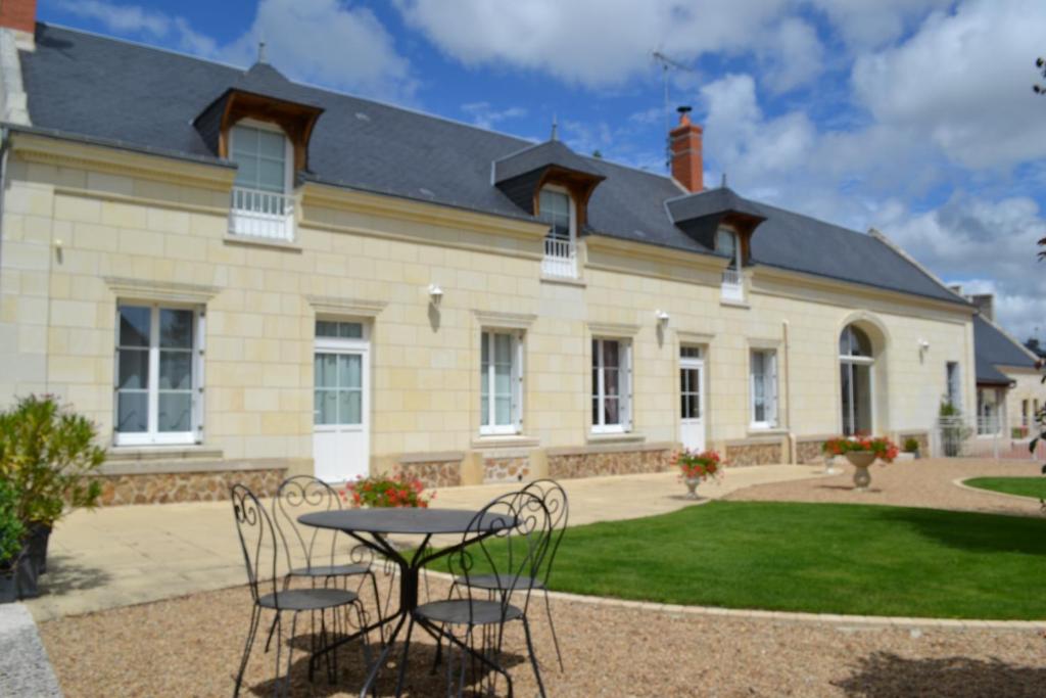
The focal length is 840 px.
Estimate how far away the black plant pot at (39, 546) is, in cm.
578.9
